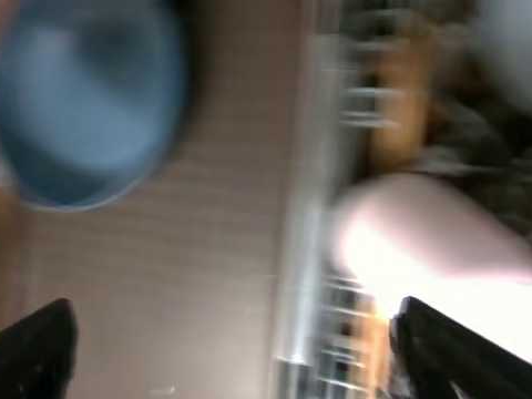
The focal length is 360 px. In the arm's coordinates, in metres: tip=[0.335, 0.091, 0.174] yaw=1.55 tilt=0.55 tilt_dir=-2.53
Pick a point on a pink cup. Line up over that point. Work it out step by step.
Pink cup: at (443, 249)
Spot straight below the gripper: (315, 248)
Error right in the image ≈ 0.065 m
Error up in the image ≈ 0.014 m
Image right, in the arm's axes = (cos(yaw), sin(yaw)) = (cos(1.55), sin(1.55)) = (0.021, 1.000)
Image up, in the arm's axes = (-sin(yaw), cos(yaw)) = (-1.000, 0.021)
Move = error right * image right + error up * image up = 0.065 * (0.021, 1.000) + 0.014 * (-1.000, 0.021) = (-0.013, 0.065) m
Goal = tip + move = (0.335, 0.091) + (-0.013, 0.065) = (0.322, 0.156) m
Distance to move = sqrt((-0.013)^2 + 0.065^2) = 0.066 m
Lined up already (within 0.02 m)? 0.066 >= 0.02, so no
